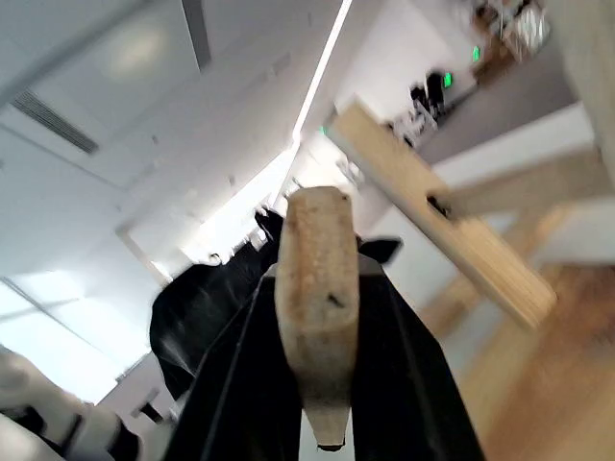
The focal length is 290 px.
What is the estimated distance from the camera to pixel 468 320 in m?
0.290

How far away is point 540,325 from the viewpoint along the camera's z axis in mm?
225

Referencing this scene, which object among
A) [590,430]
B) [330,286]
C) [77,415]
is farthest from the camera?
[77,415]

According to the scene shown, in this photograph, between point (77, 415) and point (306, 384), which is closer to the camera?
point (306, 384)

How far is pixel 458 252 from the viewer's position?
8.55 inches

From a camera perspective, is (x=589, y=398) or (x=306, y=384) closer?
(x=306, y=384)

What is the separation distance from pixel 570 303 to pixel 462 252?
92 millimetres

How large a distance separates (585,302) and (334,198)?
0.806ft

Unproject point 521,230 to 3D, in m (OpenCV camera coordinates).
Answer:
(0.228, -0.016, 0.322)

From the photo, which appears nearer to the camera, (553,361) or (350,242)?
(350,242)

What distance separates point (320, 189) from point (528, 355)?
0.764ft

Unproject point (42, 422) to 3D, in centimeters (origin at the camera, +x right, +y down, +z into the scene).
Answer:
(-23.5, 15.3, 24.7)

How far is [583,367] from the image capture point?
0.179 meters

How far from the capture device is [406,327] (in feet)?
0.203

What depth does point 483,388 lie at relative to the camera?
0.226 meters

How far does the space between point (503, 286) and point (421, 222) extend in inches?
3.07

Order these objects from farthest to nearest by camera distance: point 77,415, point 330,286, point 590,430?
1. point 77,415
2. point 590,430
3. point 330,286

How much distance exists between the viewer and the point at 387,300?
0.217 ft

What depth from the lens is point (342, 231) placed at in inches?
2.53

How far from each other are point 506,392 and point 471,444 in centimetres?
20.8

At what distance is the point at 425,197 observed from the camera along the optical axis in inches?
8.40

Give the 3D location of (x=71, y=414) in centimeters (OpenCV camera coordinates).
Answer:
(-22.3, 15.6, 26.6)

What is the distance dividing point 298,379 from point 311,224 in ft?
0.114
